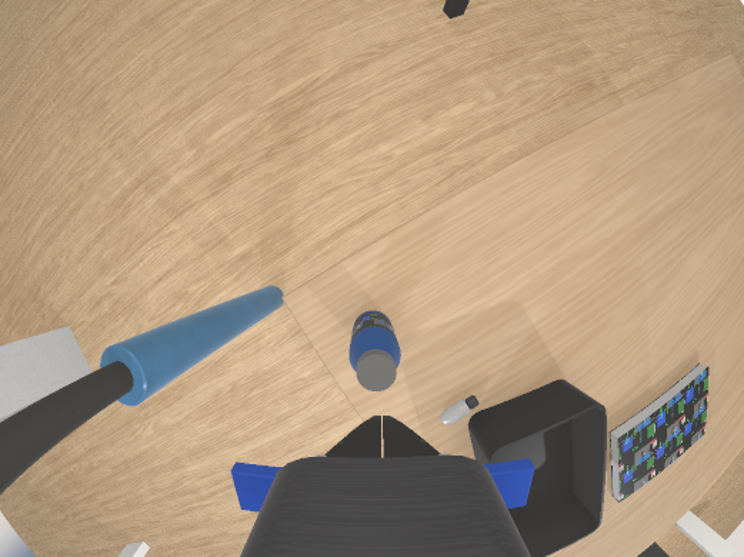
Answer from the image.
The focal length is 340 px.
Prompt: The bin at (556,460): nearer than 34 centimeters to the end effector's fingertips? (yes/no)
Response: No.

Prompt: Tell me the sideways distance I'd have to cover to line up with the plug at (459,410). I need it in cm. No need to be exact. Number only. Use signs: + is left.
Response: -9

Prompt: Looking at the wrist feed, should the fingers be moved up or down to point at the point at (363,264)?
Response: up

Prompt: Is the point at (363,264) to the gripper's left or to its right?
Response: left

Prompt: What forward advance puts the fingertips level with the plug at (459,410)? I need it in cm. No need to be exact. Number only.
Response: 23

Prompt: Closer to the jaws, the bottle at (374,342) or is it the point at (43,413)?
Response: bottle at (374,342)

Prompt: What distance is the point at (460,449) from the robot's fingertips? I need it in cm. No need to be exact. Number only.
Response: 33

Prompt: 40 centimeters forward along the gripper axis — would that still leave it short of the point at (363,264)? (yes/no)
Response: No.

